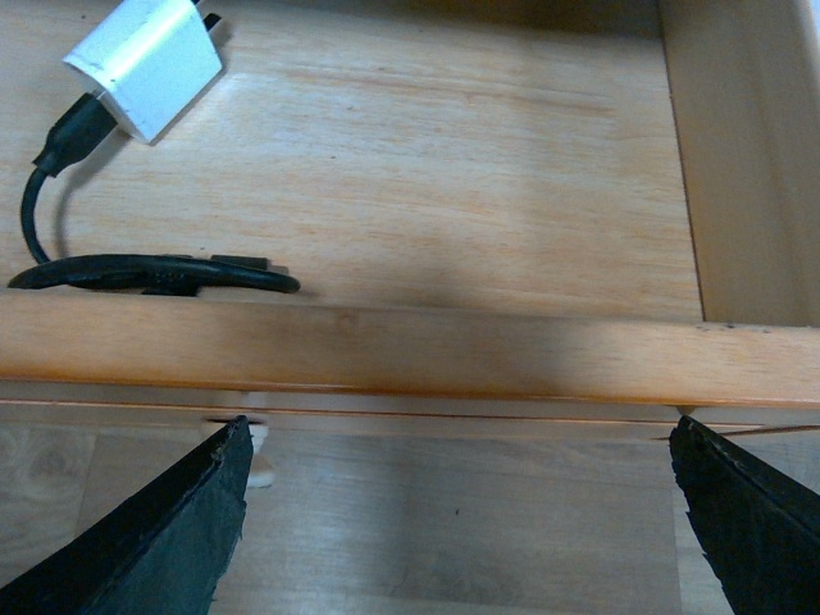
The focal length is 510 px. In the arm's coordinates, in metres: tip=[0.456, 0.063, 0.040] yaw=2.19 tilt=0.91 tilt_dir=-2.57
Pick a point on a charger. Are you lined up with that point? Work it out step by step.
Charger: pixel (149, 58)
Where the gripper would land if lowered vertically: (391, 498)
Gap right in the picture ≈ -0.106 m
Gap up in the picture ≈ 0.142 m
Picture right, in the arm's axes = (cos(yaw), sin(yaw)) = (cos(2.19), sin(2.19)) = (-0.580, 0.814)
Picture up, in the arm's axes = (-sin(yaw), cos(yaw)) = (-0.814, -0.580)
Move = gap right · picture right + gap up · picture up = -0.106 · (-0.580, 0.814) + 0.142 · (-0.814, -0.580) = (-0.054, -0.169) m
Goal = tip + move = (0.456, 0.063) + (-0.054, -0.169) = (0.402, -0.106) m
Distance to move = √((-0.054)² + (-0.169)²) = 0.177 m
Lined up (within 0.02 m)? 0.177 ≥ 0.02, so no
